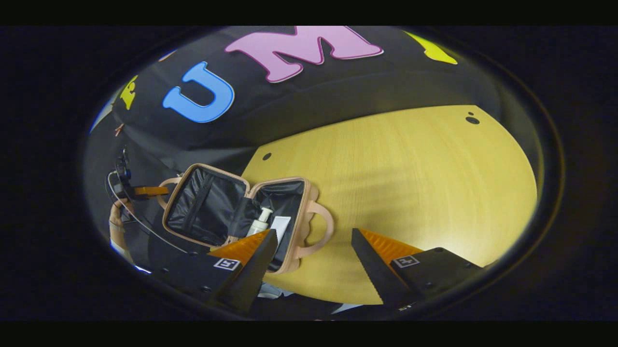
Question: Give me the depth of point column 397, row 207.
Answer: 268 millimetres

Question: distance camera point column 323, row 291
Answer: 235 millimetres

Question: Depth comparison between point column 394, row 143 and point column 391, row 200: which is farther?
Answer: point column 394, row 143

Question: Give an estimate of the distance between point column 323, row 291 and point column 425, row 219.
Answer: 284 millimetres

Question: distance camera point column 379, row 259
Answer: 81 millimetres

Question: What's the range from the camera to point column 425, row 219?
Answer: 215 millimetres

